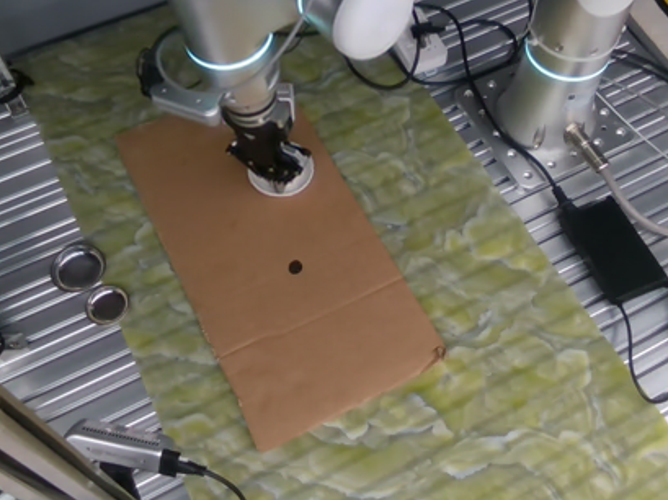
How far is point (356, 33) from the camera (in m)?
0.78
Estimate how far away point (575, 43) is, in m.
1.03
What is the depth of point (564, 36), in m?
1.03
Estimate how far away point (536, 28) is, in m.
1.07
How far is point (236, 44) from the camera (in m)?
0.83
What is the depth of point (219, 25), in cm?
79.8
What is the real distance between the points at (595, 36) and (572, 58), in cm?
4.7
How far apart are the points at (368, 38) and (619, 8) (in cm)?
38.9
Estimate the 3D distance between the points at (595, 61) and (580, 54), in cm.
3.1
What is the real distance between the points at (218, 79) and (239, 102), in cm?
4.3
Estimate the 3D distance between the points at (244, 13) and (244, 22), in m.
0.01
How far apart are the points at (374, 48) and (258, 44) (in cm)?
13.8
